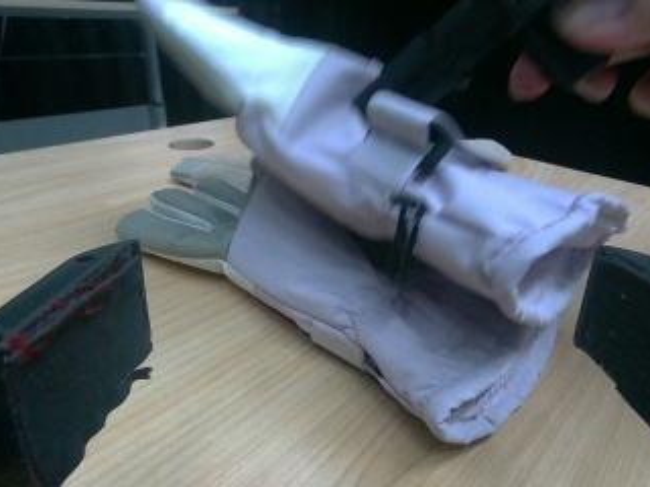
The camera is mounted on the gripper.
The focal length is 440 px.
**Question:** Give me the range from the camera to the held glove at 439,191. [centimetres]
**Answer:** 16.0

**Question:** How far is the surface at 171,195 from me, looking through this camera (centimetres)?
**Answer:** 31.2

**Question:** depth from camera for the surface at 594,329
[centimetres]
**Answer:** 8.6

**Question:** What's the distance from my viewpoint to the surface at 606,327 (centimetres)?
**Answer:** 8.3

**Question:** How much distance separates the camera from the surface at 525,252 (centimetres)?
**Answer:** 13.5

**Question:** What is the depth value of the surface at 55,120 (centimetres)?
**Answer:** 132.9

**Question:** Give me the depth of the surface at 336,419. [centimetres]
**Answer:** 16.5

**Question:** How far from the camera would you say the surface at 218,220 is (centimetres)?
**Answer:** 27.9

